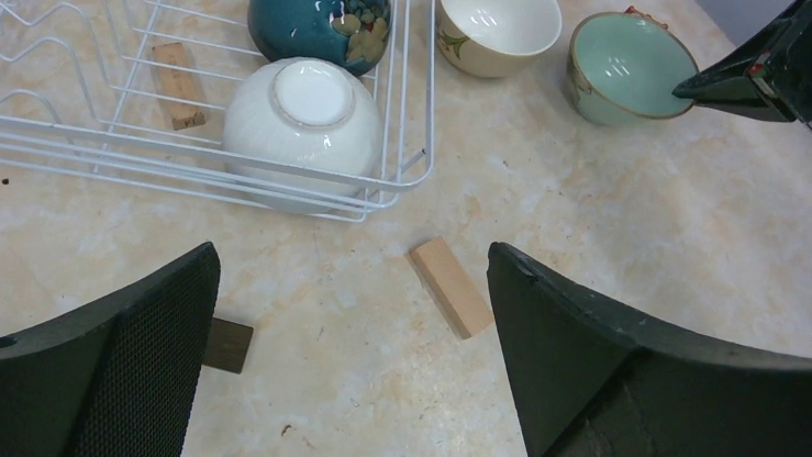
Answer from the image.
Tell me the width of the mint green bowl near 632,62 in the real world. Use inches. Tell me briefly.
Approximately 4.7 inches.
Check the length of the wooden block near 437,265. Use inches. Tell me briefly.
close to 2.9 inches
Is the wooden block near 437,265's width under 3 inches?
Yep.
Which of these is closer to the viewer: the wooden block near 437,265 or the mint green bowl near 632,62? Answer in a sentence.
Pretty sure it's the wooden block.
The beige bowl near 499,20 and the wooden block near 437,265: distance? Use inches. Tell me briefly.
Roughly 10.4 inches.
